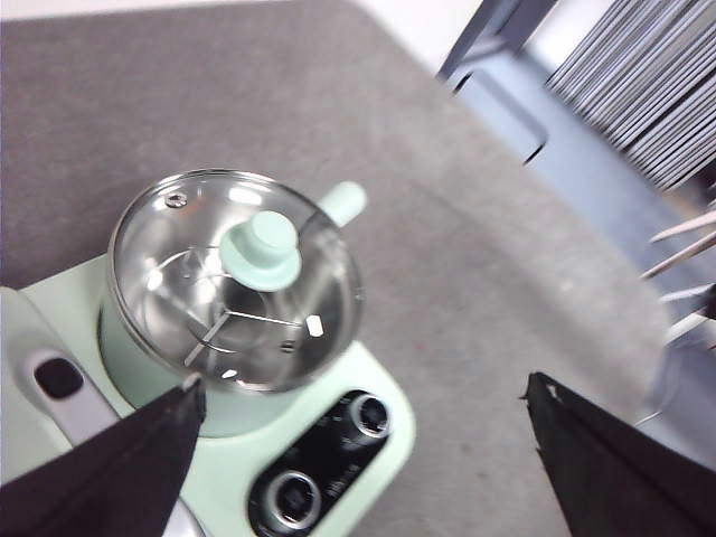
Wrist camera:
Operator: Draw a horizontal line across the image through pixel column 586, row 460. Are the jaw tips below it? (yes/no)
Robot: No.
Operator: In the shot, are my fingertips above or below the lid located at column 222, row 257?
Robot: Below.
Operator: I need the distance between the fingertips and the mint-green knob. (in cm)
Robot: 17.6
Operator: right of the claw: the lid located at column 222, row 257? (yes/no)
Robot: No.
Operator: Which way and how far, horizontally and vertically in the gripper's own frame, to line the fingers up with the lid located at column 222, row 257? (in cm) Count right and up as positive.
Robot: (-8.3, -2.4)
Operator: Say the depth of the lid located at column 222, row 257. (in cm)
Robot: 28.9
